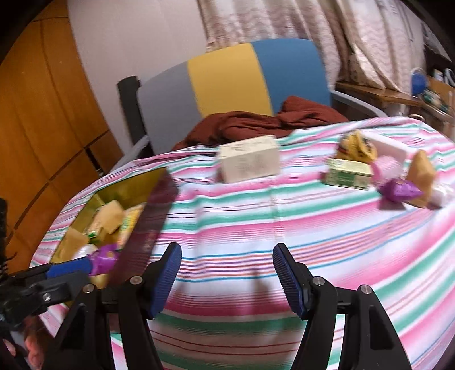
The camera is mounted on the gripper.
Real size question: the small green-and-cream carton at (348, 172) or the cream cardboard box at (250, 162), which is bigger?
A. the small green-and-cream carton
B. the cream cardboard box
B

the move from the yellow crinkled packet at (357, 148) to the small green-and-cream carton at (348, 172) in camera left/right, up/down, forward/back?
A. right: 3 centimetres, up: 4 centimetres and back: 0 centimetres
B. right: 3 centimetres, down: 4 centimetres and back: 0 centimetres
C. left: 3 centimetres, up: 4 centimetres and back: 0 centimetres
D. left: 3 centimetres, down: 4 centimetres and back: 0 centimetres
D

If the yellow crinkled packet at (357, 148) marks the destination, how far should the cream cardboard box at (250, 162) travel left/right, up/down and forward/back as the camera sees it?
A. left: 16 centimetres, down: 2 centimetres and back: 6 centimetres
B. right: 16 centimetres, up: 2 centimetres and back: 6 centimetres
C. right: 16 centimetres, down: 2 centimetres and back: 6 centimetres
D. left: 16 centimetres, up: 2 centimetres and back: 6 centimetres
B

